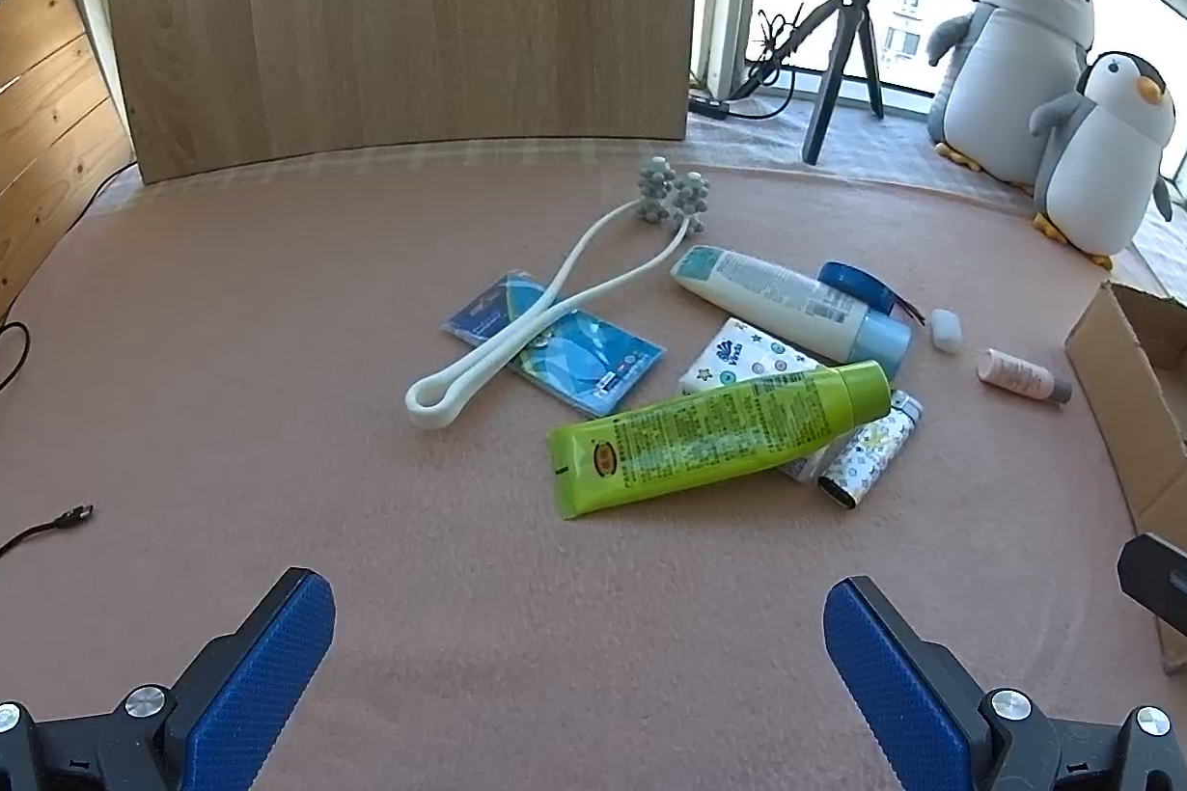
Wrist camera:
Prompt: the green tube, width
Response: Best guess: 4.2 cm.

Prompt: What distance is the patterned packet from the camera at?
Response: I'd say 28.4 cm.

